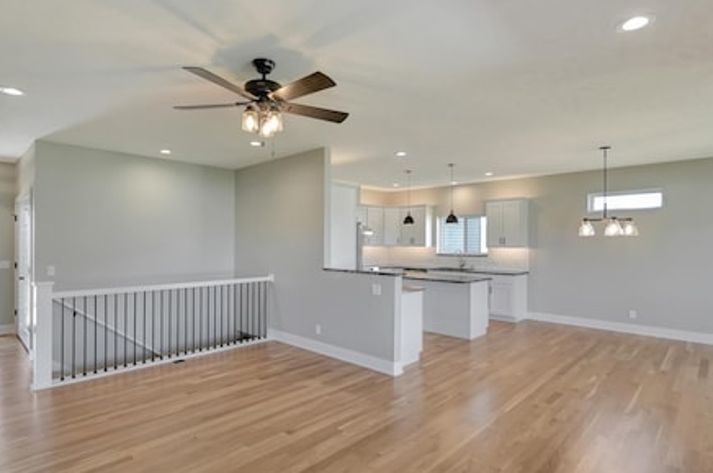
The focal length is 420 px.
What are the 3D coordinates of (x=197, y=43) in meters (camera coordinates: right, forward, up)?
(-1.01, 2.64, 1.21)

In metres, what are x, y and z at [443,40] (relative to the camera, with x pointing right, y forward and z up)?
(0.53, 2.65, 1.21)

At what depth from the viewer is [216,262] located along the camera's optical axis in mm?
6917

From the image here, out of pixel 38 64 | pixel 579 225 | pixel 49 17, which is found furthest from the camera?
pixel 579 225

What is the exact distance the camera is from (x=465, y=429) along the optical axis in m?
3.32

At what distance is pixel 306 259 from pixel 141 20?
3767mm

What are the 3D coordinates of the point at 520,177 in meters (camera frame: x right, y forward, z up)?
(3.19, 8.34, 1.14)

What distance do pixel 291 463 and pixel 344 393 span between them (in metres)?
1.36

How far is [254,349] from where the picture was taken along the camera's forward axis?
567 cm

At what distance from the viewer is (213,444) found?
297 centimetres

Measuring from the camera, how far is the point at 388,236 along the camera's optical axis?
10.3 m

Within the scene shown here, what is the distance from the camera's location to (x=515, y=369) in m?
4.95

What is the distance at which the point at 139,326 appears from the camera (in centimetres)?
619

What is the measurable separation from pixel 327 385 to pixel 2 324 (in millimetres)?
5722

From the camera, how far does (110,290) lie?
458 cm

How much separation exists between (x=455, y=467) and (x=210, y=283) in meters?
3.85

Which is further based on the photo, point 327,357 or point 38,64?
point 327,357

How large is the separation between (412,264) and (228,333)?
4.92m

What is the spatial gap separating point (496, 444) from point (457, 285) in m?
3.65

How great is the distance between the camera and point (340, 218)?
22.2 ft

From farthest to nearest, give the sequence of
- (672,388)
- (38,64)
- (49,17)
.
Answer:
(672,388) > (38,64) > (49,17)

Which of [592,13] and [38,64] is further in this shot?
[38,64]

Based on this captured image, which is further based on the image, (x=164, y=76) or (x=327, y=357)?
(x=327, y=357)
